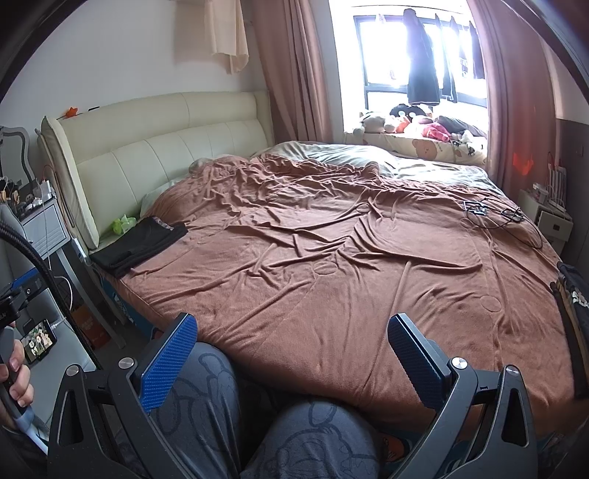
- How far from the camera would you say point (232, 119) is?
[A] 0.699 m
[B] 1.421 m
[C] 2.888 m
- [B]
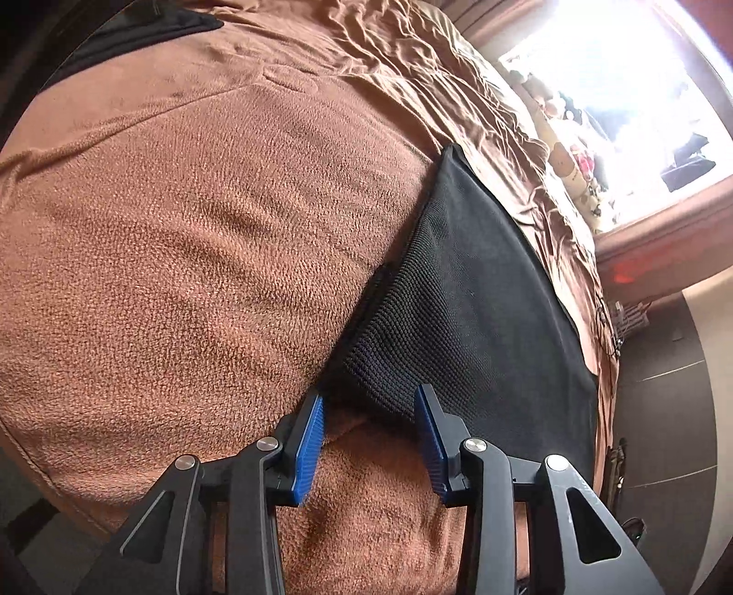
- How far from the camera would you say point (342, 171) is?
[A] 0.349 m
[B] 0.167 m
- [B]
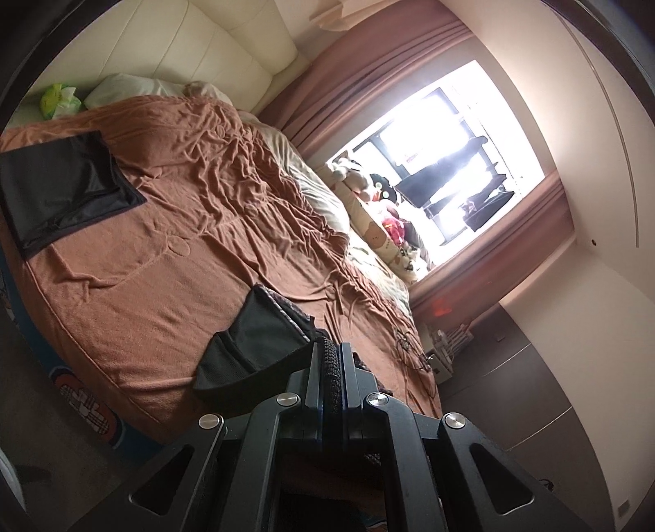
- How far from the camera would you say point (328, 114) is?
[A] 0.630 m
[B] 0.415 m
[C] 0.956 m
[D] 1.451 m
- [D]
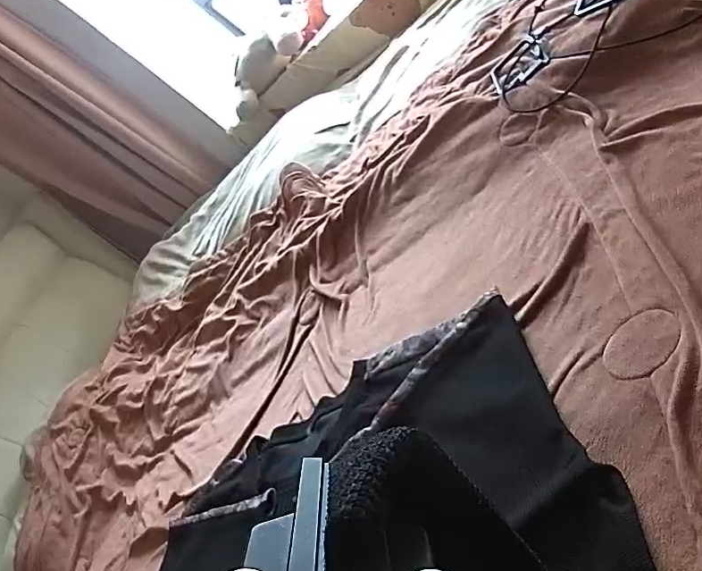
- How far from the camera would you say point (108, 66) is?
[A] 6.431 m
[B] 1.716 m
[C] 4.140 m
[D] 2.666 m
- [B]
